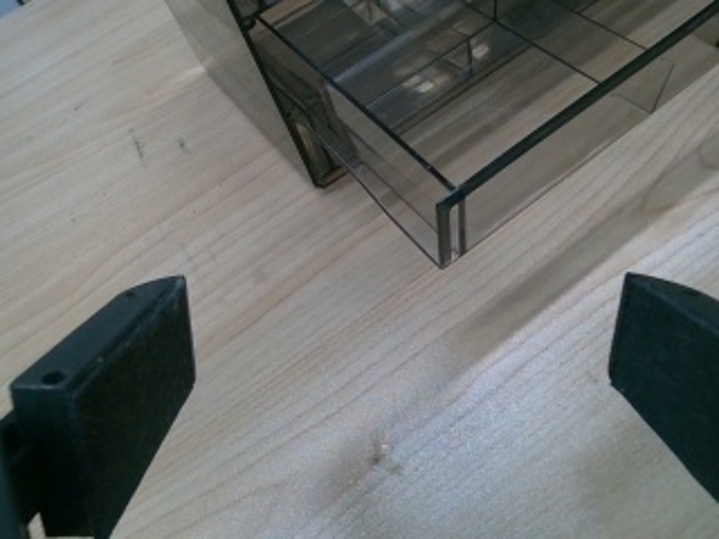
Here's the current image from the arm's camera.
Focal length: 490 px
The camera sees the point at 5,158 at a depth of 0.277 m.
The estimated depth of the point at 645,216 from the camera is 0.159 m.
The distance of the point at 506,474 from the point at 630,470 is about 0.030 m.
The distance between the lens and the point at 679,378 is 0.073 m.
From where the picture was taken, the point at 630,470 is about 0.123 m away.
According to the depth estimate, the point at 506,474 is 0.129 m from the camera.
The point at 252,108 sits 0.213 m from the camera.
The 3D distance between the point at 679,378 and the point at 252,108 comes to 0.190 m.
